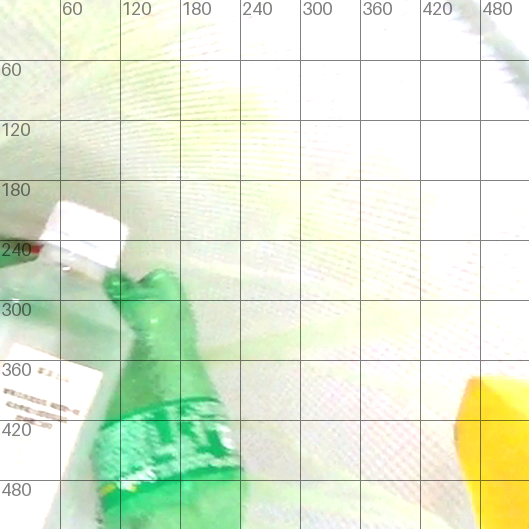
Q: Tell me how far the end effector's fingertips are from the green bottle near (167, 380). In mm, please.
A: 162 mm
